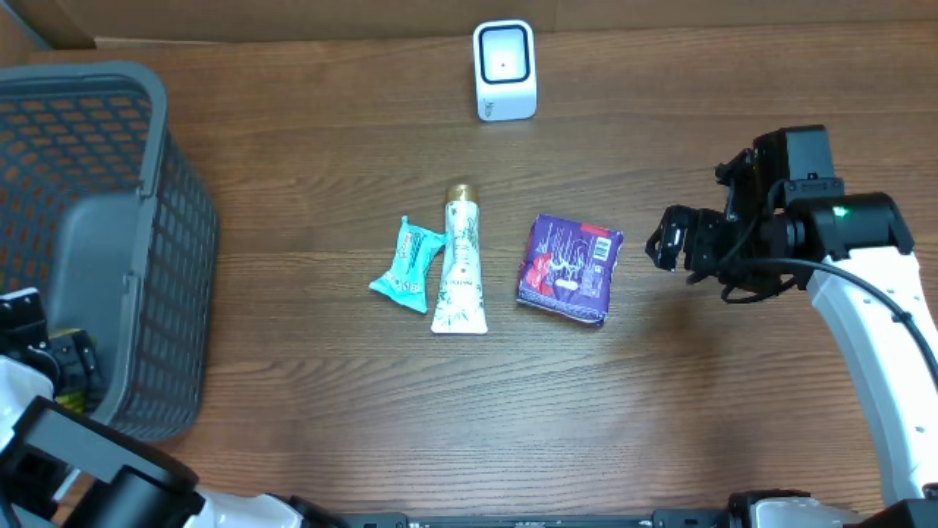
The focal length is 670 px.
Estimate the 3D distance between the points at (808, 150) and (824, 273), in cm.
12.8
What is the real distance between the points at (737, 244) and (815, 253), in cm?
13.9
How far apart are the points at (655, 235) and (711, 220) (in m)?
0.074
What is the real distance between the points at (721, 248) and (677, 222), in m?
0.053
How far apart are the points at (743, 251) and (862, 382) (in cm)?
19.0
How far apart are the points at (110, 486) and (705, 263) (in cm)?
55.0
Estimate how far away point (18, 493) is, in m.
0.458
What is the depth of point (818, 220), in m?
0.504
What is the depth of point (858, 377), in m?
0.474
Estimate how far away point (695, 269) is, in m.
0.669
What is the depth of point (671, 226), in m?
0.690
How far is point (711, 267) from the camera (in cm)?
67.4
